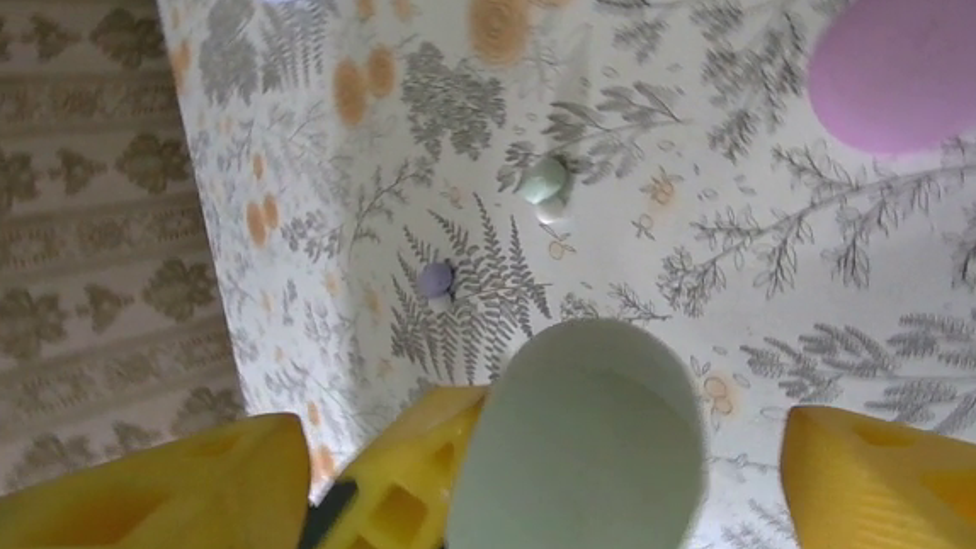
Prompt: Tell me whether the tiny glossy whitish earbud at (541, 181) needs to go down or up in the image to reach the purple earbud at (432, 281).
Response: down

Prompt: Tell me: right or left, which direction moves the gripper away from the purple earbud at (432, 281)?
Response: right

Prompt: Say the robot moves its gripper 4 inches forward in the direction it's pointing. Would the fingertips end up past where they'd be level with the purple earbud at (432, 281)? Yes or no?
Response: No

